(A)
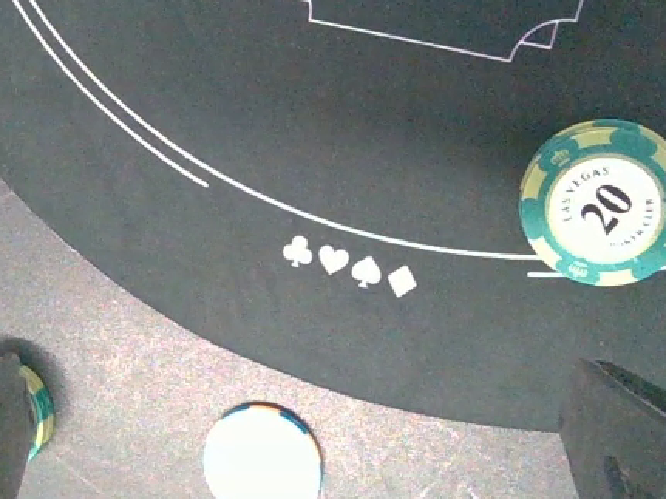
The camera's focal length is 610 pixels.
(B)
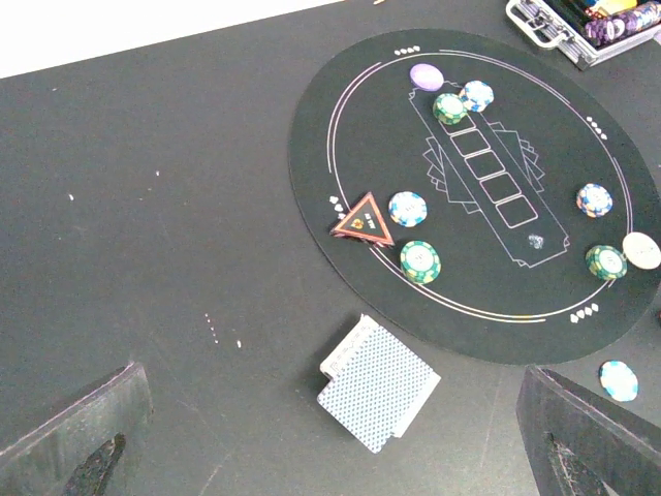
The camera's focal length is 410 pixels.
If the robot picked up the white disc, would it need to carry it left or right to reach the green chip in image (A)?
right
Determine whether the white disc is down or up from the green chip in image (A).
down
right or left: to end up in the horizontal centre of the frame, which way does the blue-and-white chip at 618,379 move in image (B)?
left
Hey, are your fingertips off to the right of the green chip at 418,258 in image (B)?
no
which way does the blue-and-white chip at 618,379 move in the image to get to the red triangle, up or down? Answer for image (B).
up
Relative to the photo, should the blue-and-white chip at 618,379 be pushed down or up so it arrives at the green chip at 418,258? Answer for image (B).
up
